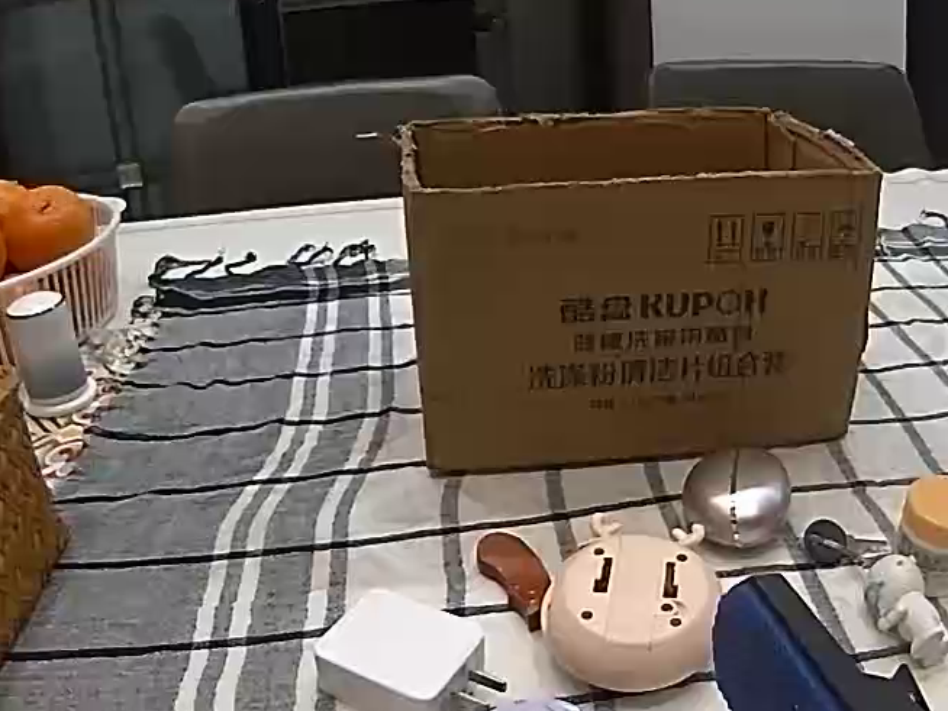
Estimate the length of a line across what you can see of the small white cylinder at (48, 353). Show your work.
Real size ≈ 8.2 cm
Opposite edges: (31, 292), (65, 415)
Apparent size = √((65 - 31)² + (415 - 292)²) = 128 px
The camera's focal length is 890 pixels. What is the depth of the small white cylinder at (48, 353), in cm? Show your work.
Depth = focal length · real size / apparent size = 890 · 8.2 / 128 = 57.0 cm
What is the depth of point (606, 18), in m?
1.651
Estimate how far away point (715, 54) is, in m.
1.590
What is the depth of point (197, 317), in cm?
66.8
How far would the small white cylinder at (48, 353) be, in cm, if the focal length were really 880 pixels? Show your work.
Depth = focal length · real size / apparent size = 880 · 8.2 / 128 = 56.4 cm
